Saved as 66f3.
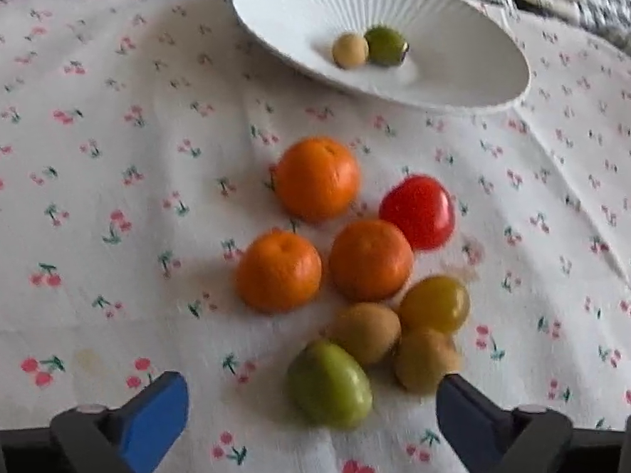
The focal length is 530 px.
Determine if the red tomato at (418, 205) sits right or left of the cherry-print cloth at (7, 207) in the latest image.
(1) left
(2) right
2
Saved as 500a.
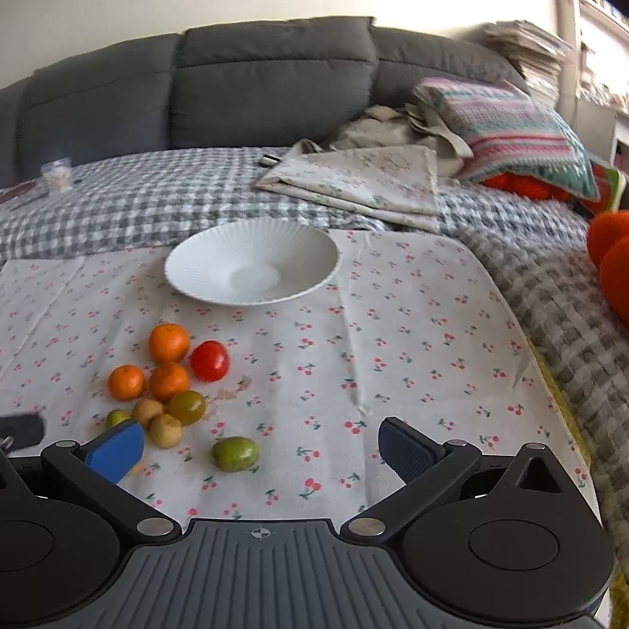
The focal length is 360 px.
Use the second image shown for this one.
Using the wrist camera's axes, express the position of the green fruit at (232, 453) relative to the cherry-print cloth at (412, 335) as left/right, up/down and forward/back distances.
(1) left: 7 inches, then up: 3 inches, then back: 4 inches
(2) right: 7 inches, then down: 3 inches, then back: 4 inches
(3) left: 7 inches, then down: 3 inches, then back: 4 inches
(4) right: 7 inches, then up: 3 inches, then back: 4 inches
3
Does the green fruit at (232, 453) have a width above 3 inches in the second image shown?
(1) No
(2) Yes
1
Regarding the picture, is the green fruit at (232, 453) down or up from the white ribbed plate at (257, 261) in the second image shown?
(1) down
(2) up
1
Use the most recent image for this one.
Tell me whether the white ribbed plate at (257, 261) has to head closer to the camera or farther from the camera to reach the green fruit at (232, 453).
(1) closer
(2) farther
1
